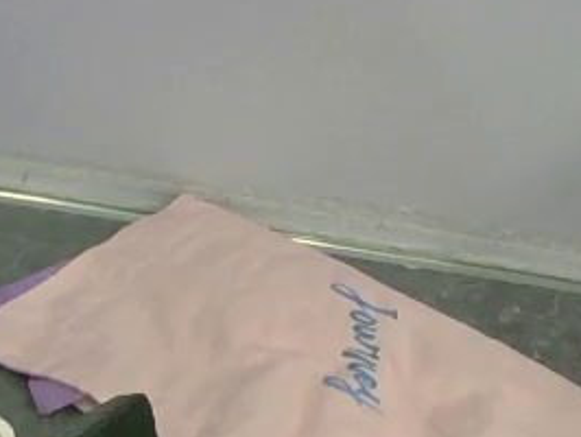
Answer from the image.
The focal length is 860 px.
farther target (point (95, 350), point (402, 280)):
Point (402, 280).
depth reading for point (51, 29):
70.6cm.
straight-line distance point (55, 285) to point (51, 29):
20.2cm.
